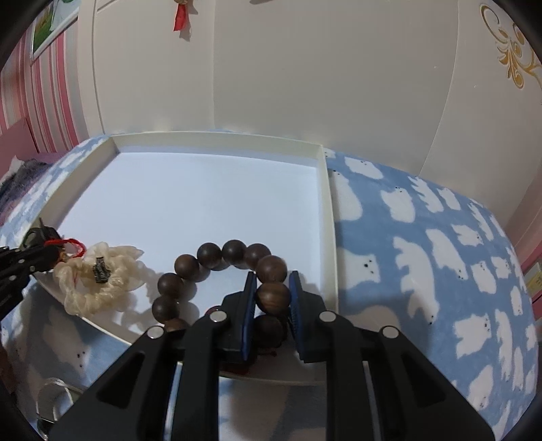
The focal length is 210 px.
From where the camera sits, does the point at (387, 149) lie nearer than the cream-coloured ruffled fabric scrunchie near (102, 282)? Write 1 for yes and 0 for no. 0
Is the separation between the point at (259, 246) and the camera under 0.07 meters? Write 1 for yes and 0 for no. 0
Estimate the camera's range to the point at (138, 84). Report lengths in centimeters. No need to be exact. I'd estimate 27 centimeters.
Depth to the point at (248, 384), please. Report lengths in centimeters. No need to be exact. The depth is 10 centimeters.
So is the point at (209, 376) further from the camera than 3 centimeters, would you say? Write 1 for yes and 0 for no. 1
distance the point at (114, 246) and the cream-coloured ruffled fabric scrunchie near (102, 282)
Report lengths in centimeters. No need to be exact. It's about 6 centimeters.
